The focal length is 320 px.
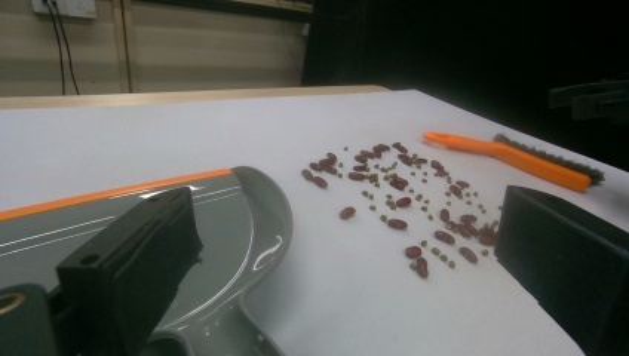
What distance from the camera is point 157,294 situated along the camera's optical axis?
0.073 meters

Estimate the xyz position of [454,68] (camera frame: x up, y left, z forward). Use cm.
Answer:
(34.0, -43.5, 99.6)

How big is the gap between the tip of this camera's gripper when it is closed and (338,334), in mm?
94

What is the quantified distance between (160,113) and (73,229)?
0.665 feet

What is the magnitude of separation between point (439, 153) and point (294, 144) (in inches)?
7.63

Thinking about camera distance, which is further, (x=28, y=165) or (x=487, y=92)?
(x=487, y=92)

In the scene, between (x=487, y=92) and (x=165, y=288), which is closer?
(x=165, y=288)

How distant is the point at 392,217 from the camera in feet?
0.893

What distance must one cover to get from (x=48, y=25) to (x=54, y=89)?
8.22 inches

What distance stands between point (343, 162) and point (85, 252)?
29.5 cm

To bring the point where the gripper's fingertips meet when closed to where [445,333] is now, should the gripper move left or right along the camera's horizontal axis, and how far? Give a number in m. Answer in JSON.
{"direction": "right", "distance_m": 0.065}

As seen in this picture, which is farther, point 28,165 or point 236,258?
point 28,165

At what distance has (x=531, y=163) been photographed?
1.361 feet

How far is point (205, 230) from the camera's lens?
0.213m

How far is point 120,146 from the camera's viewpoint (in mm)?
288

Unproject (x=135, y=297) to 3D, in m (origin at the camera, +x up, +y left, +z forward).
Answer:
(-0.024, 0.036, 0.065)

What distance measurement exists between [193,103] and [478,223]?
0.349 m

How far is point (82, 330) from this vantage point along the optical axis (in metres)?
0.059

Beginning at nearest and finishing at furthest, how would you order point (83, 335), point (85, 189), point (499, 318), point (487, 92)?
point (83, 335), point (499, 318), point (85, 189), point (487, 92)

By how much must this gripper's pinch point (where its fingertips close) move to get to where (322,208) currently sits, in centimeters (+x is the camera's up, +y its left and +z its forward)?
(-1.7, 0.3, 15.1)

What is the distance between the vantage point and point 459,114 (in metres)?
0.613

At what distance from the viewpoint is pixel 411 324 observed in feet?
0.603

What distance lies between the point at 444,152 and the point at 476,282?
238mm

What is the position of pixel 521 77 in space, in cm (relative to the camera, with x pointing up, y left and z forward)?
(25.6, -52.7, 81.5)

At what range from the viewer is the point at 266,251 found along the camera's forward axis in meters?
0.211

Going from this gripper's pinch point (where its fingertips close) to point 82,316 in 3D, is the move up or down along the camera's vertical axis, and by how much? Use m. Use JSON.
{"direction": "down", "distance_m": 0.018}

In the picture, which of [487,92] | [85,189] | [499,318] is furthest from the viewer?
[487,92]
